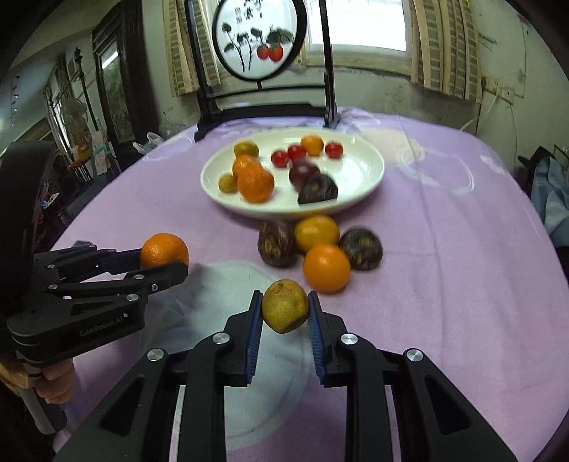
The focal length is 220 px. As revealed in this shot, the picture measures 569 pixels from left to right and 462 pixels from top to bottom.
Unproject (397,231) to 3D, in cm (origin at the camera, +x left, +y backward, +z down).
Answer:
(-12.2, -21.6, -1.1)

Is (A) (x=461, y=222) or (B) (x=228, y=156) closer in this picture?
(A) (x=461, y=222)

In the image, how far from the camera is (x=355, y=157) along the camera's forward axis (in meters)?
0.32

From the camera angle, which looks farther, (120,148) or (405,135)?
(120,148)

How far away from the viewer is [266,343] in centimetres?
15.4

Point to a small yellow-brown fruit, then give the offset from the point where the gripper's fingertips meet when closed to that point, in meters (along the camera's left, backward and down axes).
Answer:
(284, 311), offset (0.002, 0.028, -0.004)

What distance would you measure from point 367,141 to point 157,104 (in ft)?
5.36

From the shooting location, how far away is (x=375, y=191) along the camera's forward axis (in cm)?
26.8

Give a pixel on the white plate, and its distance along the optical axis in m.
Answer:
(366,166), 0.290 m

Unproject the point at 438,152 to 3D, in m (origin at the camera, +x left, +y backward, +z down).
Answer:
(-0.293, -0.319, -0.172)

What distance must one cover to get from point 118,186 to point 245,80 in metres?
0.40

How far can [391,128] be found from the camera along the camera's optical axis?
0.40 metres

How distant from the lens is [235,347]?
0.08m

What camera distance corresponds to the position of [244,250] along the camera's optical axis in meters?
0.22

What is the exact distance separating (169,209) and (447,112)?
3.855 ft

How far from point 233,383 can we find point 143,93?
177.8 centimetres

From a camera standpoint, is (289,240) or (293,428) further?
(289,240)

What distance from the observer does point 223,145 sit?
1.409ft

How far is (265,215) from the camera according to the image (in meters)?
0.22
